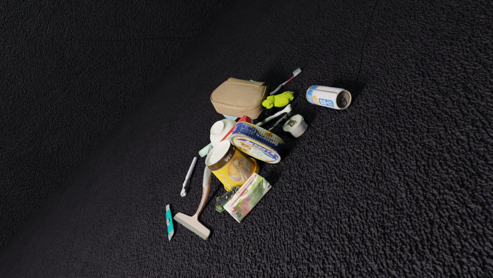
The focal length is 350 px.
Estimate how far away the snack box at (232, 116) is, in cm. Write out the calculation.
Edges: (255, 80), (226, 118)
Actual size: about 18.0 cm
Apparent size = sqrt((255 - 226)^2 + (118 - 80)^2) = 48 px
Depth = focal length * actual size / apparent size = 350 * 18.0 / 48 = 131.2 cm
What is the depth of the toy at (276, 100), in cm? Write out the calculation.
Edges: (262, 104), (294, 96)
Actual size: about 10.7 cm
Apparent size = sqrt((294 - 262)^2 + (104 - 96)^2) = 33 px
Depth = focal length * actual size / apparent size = 350 * 10.7 / 33 = 113.5 cm
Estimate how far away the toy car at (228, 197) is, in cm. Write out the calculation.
Edges: (237, 185), (219, 212)
Actual size: about 8.6 cm
Apparent size = sqrt((237 - 219)^2 + (212 - 185)^2) = 32 px
Depth = focal length * actual size / apparent size = 350 * 8.6 / 32 = 94.1 cm
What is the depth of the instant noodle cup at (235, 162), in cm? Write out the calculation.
Edges: (216, 145), (245, 181)
Actual size: about 13.0 cm
Apparent size = sqrt((245 - 216)^2 + (181 - 145)^2) = 46 px
Depth = focal length * actual size / apparent size = 350 * 13.0 / 46 = 98.9 cm
